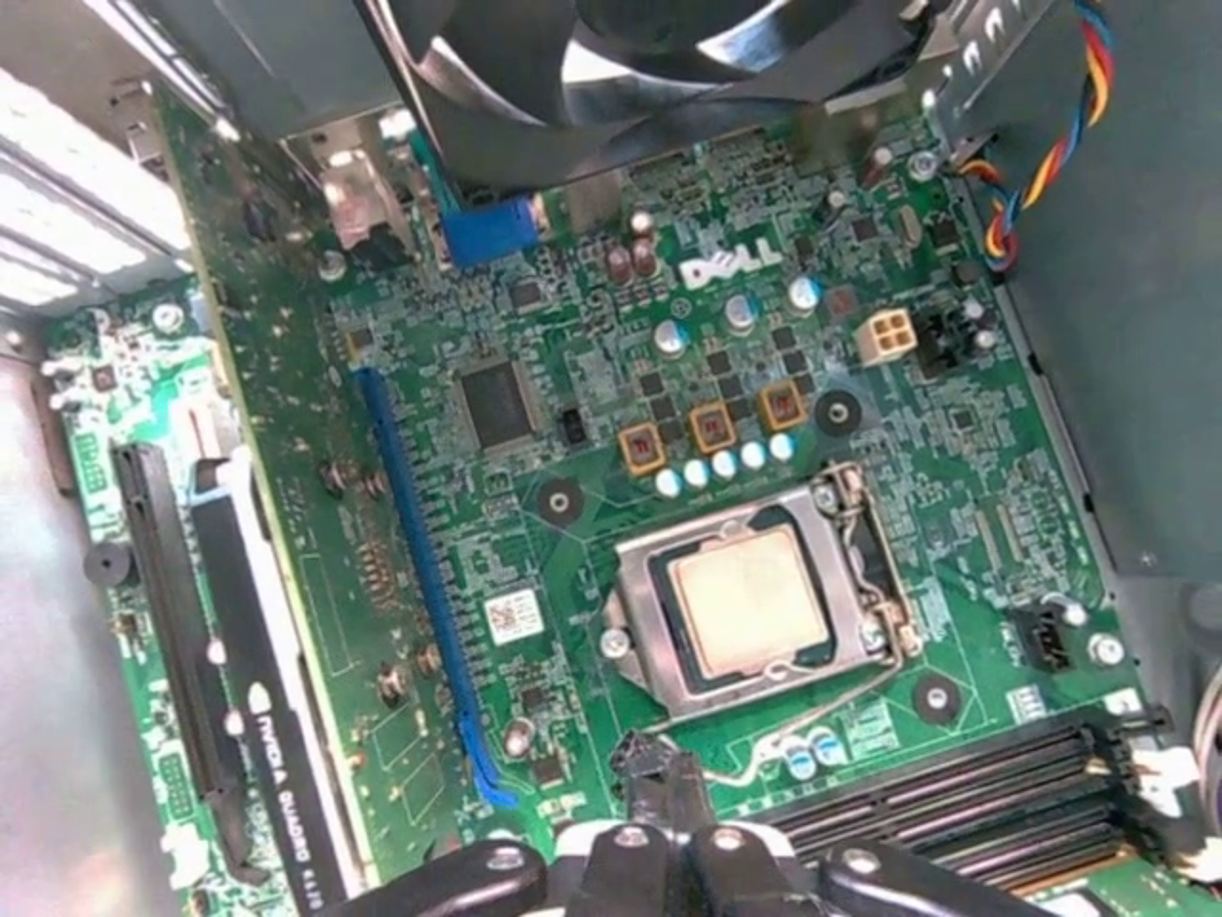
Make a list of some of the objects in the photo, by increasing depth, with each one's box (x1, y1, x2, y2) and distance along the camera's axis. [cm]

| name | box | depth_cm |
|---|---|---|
| black cooling fan | [355, 0, 949, 189] | 13.2 |
| multicolored twisted cable | [960, 0, 1113, 271] | 15.4 |
| silver computer processor | [603, 485, 897, 722] | 18.7 |
| green computer motherboard | [55, 99, 1142, 913] | 19.2 |

